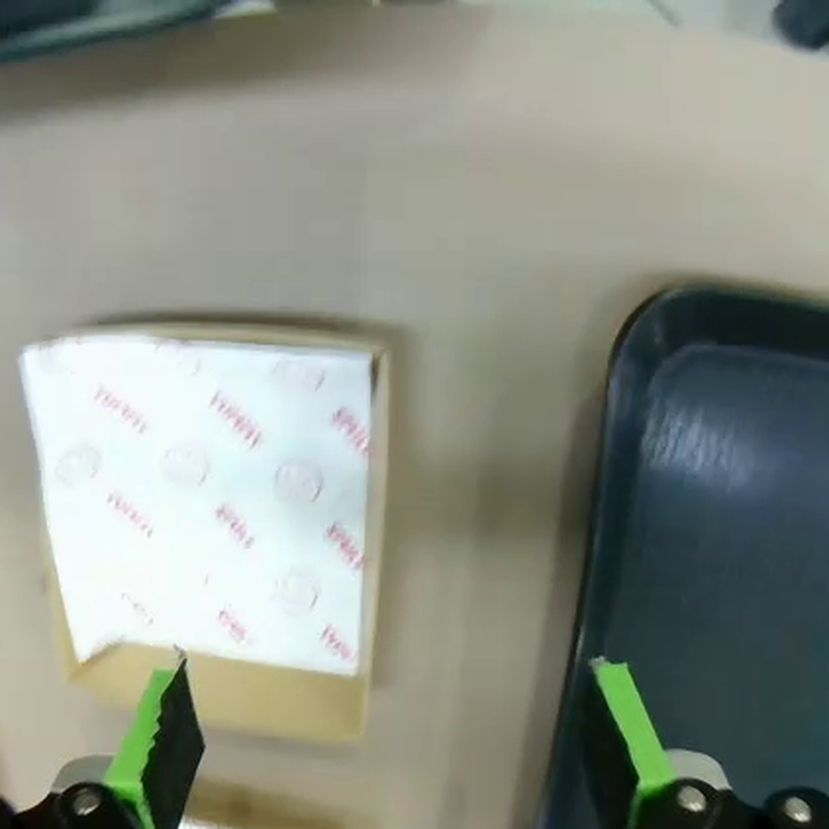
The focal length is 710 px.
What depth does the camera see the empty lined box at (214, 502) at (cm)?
27.5 cm.
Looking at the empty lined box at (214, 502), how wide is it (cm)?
13.2 cm.
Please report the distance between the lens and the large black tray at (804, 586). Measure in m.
0.240 m.
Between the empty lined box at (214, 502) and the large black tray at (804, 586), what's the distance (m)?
0.236 m.
